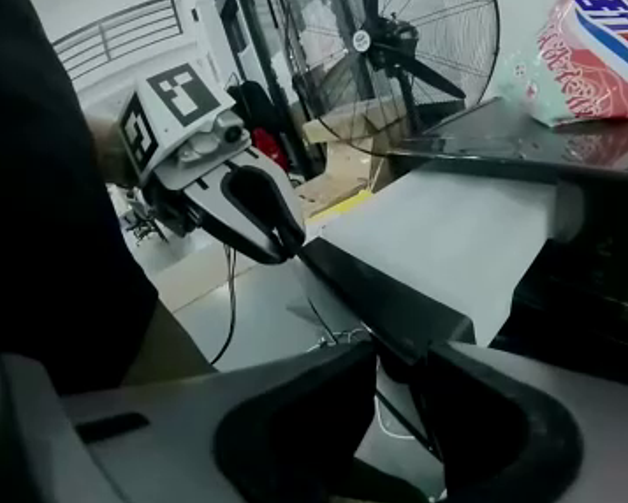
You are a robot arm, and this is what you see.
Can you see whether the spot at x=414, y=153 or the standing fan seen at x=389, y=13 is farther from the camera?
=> The standing fan seen at x=389, y=13
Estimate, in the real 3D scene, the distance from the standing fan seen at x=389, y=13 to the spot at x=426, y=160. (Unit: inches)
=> 29.2in
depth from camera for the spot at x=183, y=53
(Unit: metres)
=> 3.268m
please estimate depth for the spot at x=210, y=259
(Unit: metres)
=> 2.394m
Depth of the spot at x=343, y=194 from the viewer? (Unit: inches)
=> 49.4in
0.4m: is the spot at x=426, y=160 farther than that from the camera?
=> No
